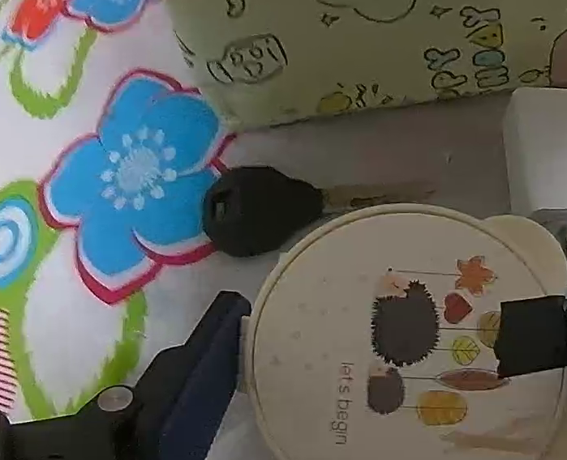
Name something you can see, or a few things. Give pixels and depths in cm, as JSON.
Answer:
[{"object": "round hedgehog compact", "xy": [409, 364], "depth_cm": 10.5}]

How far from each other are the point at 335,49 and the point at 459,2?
4.0cm

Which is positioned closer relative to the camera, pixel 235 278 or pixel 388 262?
pixel 388 262

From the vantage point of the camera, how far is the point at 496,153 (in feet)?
0.53

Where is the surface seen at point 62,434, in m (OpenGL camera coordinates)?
(-0.041, -0.037, -0.078)

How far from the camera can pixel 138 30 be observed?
0.725 feet

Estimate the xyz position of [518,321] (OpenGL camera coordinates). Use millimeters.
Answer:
(53, -22, -104)

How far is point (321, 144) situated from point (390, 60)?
40 millimetres

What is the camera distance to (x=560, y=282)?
0.11 metres

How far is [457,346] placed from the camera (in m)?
0.10

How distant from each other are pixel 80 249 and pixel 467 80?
0.493 ft

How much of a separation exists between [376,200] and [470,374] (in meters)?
0.07

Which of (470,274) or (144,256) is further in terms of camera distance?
(144,256)

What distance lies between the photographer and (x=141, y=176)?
181 mm

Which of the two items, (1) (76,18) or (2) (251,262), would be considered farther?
(1) (76,18)

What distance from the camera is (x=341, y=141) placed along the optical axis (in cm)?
17.3

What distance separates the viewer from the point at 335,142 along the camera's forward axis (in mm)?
173

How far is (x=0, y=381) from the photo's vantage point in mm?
155
